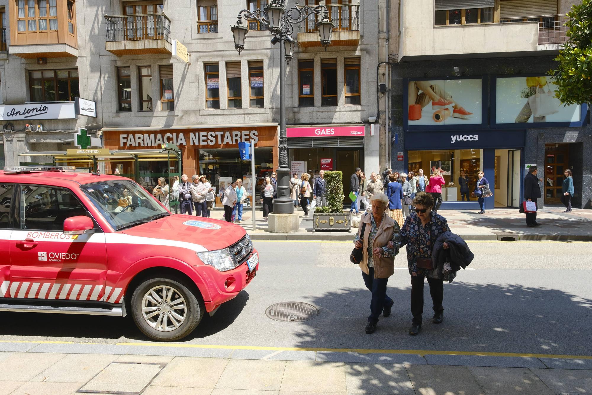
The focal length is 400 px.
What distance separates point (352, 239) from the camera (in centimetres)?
1160

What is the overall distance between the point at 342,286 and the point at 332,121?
41.8 feet

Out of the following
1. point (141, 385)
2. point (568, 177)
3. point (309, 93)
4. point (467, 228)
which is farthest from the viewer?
point (309, 93)

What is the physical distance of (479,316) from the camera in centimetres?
532

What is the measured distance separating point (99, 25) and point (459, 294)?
19.8 meters

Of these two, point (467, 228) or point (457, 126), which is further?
point (457, 126)

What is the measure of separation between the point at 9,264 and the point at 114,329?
140 centimetres

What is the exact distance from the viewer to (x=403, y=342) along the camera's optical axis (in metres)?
4.59

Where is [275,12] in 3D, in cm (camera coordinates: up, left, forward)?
(511, 57, 1114)

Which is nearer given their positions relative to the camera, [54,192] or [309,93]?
[54,192]

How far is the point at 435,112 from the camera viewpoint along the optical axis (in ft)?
59.3

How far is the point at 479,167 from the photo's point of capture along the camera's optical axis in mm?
18156

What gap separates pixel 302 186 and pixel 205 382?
12558mm

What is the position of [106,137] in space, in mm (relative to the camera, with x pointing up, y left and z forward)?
(2820, 8973, 19109)

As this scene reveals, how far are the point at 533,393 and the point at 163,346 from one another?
367cm

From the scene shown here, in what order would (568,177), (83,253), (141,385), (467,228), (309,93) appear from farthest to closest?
(309,93), (568,177), (467,228), (83,253), (141,385)

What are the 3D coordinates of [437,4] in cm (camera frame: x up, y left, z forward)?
(831, -612, 1738)

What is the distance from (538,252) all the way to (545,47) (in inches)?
432

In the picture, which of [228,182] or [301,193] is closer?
[301,193]

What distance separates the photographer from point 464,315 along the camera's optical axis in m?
5.38

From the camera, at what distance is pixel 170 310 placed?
4.58 m

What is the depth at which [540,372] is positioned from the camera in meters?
3.80

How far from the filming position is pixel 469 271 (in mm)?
7664
